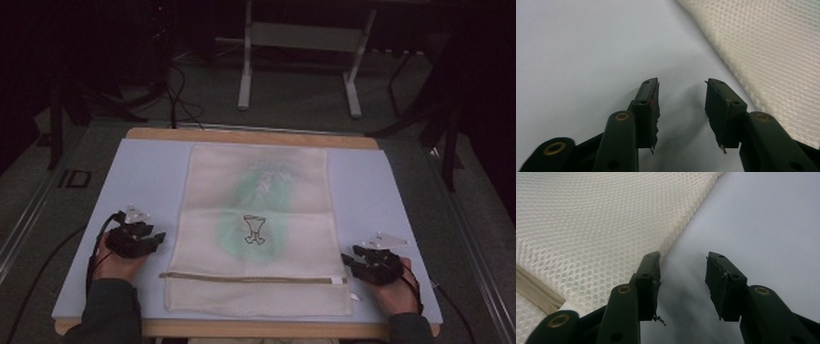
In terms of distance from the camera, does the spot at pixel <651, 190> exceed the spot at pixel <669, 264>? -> Yep
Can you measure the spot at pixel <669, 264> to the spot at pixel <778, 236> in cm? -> Best guess: 10.4 centimetres.
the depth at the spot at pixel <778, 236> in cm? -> Close to 14.2 centimetres.
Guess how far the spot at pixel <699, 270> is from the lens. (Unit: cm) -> It's roughly 12.4 centimetres from the lens.
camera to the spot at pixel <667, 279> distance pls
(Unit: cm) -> Close to 12.1 centimetres.
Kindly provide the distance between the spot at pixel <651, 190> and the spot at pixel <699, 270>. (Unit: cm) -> roughly 9.6 centimetres
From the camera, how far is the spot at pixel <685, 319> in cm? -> 10.9 centimetres from the camera.
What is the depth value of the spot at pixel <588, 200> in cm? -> The depth is 15.3 centimetres.
